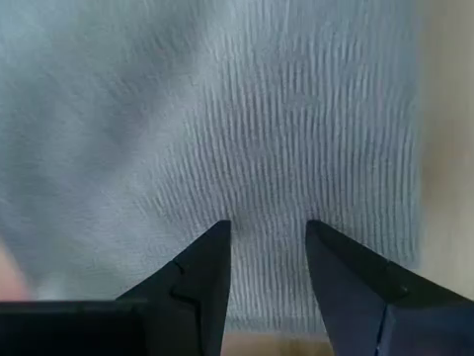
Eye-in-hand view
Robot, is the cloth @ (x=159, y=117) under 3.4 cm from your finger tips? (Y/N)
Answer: N
